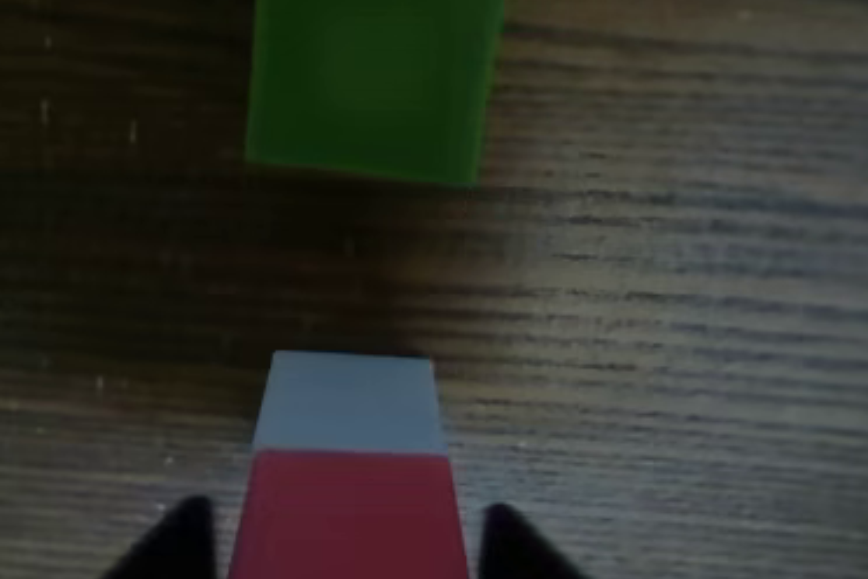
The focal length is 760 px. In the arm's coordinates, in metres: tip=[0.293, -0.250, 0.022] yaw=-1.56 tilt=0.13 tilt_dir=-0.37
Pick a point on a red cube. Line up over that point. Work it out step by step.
Red cube: at (348, 575)
Going straight down, the gripper lands at: (339, 548)
Error right in the picture: about 0.001 m
Error up in the picture: about 0.010 m (as if seen from straight overhead; perspective puts the point's pixel below the landing spot)
Picture right, in the arm's axes = (cos(yaw), sin(yaw)) = (cos(-1.56), sin(-1.56)) = (0.011, -1.000)
Picture up, in the arm's axes = (-sin(yaw), cos(yaw)) = (1.000, 0.011)
Move = error right * picture right + error up * picture up = 0.001 * (0.011, -1.000) + 0.010 * (1.000, 0.011) = (0.010, -0.001) m
New position = tip + move = (0.293, -0.250) + (0.010, -0.001) = (0.303, -0.251) m
Length of the move = sqrt(0.010^2 + (-0.001)^2) = 0.010 m
Lined up already (within 0.02 m)? 0.010 < 0.02, so yes
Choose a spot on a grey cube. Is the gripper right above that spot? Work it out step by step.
Grey cube: at (348, 402)
Going straight down, the gripper lands at: (339, 548)
Error right in the picture: about 0.001 m
Error up in the picture: about 0.012 m
Picture right, in the arm's axes = (cos(yaw), sin(yaw)) = (cos(-1.56), sin(-1.56)) = (0.011, -1.000)
Picture up, in the arm's axes = (-sin(yaw), cos(yaw)) = (1.000, 0.011)
Move = error right * picture right + error up * picture up = 0.001 * (0.011, -1.000) + 0.012 * (1.000, 0.011) = (0.012, -0.001) m
New position = tip + move = (0.293, -0.250) + (0.012, -0.001) = (0.305, -0.251) m
Length of the move = sqrt(0.012^2 + (-0.001)^2) = 0.012 m
Lined up (within 0.02 m)? 0.012 < 0.02, so yes
